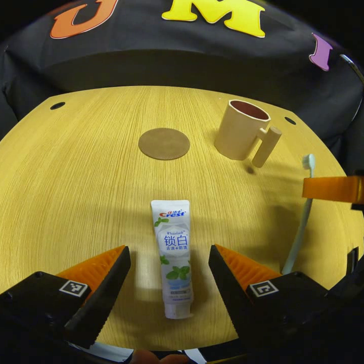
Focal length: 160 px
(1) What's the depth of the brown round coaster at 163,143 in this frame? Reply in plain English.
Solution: About 9.7 inches.
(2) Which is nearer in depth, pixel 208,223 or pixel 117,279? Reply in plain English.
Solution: Pixel 117,279 is nearer.
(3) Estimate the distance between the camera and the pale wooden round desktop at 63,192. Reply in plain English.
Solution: Somewhere near 6.6 inches.
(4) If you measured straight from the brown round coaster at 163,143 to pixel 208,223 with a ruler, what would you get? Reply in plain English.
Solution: Somewhere around 6.1 inches.
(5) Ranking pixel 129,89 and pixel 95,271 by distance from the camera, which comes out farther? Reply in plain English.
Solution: My answer is pixel 129,89.
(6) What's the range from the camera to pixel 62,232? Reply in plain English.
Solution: It's roughly 5.4 inches from the lens.
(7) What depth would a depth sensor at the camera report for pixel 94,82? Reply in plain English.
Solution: 14.6 inches or so.
